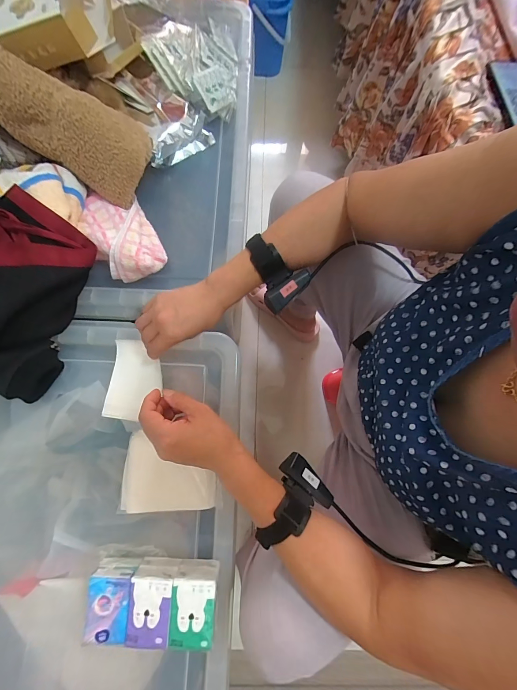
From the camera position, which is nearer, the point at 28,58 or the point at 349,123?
the point at 28,58

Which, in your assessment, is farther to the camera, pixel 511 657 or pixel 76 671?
pixel 76 671

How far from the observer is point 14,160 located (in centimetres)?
45.7

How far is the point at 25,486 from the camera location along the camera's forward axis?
0.461 meters

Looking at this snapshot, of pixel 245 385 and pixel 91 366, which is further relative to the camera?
pixel 245 385

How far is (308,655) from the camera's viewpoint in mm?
309

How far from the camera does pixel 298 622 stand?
1.022 feet

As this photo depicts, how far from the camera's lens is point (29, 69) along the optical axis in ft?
1.270

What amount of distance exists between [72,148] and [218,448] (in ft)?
1.540

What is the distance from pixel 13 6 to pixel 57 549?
2.563 feet

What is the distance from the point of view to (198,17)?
61.7 cm

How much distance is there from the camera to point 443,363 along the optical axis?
287mm

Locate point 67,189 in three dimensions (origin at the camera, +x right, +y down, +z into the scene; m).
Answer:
(-0.293, -0.238, 0.451)

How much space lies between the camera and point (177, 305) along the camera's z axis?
0.371 metres

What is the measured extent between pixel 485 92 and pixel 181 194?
0.555 meters

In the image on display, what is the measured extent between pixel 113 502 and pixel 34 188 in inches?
17.94

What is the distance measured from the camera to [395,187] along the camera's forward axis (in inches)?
11.89

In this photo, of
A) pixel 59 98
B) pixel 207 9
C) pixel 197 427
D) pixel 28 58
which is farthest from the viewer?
pixel 207 9

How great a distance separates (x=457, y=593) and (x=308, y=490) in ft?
0.511

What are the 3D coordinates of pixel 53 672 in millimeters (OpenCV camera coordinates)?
(-315, 501, 451)

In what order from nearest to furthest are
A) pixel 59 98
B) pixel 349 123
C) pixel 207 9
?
pixel 59 98, pixel 207 9, pixel 349 123

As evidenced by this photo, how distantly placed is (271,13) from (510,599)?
1305 millimetres

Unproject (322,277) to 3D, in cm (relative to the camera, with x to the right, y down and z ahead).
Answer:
(10.5, -11.2, 48.5)
